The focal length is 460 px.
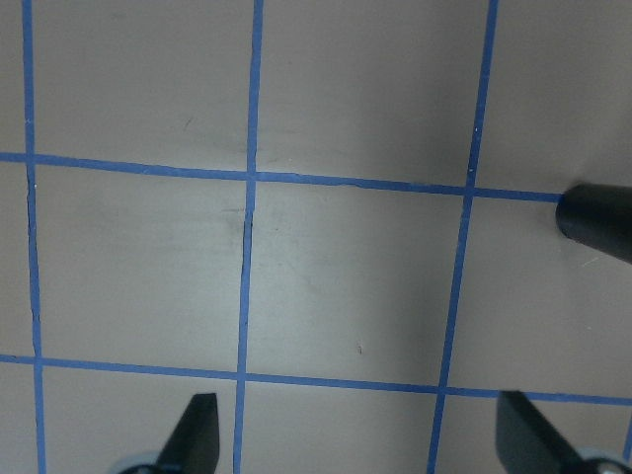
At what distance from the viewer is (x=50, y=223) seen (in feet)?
1.673

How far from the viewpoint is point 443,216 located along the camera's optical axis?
510 mm

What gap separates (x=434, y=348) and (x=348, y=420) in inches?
5.38

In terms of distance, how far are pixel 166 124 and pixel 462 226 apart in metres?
0.343

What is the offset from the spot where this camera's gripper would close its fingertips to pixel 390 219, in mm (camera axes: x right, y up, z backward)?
(66, 77, -350)

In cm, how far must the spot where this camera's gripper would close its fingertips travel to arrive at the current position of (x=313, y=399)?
41.3

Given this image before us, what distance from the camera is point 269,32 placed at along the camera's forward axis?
18.65 inches

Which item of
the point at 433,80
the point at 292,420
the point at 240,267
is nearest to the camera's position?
the point at 433,80

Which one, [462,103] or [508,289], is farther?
[508,289]

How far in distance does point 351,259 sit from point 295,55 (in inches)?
8.94

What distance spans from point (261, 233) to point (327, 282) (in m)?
0.094

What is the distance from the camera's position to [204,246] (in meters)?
0.515

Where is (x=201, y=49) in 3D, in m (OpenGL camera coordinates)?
(-0.124, 0.194, -0.477)

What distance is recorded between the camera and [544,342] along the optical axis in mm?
537

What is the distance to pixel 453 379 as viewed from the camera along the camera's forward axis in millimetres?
545

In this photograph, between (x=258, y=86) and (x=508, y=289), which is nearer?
(x=258, y=86)

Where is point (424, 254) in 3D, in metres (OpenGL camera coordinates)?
(0.117, -0.021, -0.517)

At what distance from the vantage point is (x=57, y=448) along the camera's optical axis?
0.561 m

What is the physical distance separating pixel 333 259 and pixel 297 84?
0.194 metres

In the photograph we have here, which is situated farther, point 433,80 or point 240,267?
point 240,267

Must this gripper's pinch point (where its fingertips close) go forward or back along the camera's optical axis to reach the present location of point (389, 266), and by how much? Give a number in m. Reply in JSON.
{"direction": "forward", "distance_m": 0.359}

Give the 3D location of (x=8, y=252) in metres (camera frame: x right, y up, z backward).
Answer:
(-0.354, -0.019, -0.516)

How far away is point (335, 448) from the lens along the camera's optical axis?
22.09 inches

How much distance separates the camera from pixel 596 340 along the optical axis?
0.536m

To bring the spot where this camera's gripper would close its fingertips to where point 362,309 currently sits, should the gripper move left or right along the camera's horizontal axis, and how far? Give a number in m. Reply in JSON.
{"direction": "right", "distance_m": 0.037}

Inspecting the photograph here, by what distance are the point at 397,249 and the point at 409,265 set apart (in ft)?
0.076

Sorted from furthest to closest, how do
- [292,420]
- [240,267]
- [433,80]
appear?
[292,420]
[240,267]
[433,80]
